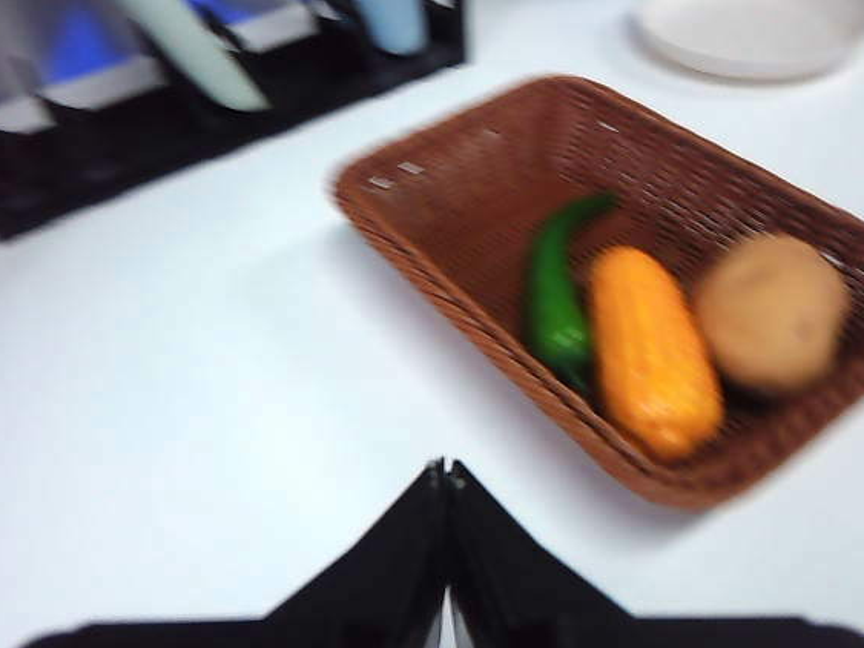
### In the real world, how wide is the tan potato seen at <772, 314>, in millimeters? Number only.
62

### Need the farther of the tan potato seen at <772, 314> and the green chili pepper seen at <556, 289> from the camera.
green chili pepper

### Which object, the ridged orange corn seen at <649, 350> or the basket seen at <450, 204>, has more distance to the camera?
basket

